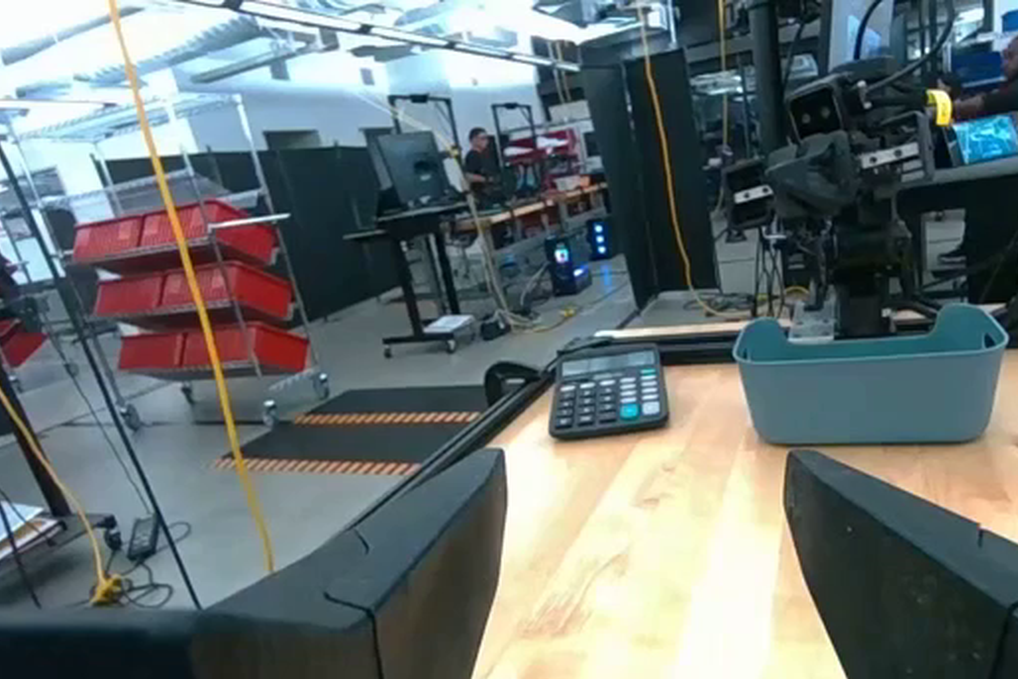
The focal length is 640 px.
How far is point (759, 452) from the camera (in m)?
0.537
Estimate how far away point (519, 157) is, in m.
5.328
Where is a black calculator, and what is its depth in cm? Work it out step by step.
Location: (610, 385)
Endpoints: (554, 397), (665, 383)
Size in the image = sqrt((665 - 554)^2 + (397 - 383)^2) = 112 px
Actual size ≈ 11.6 cm
Depth = focal length * actual size / size in the image = 640 * 11.6 / 112 = 66.3 cm
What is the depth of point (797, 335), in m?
0.738
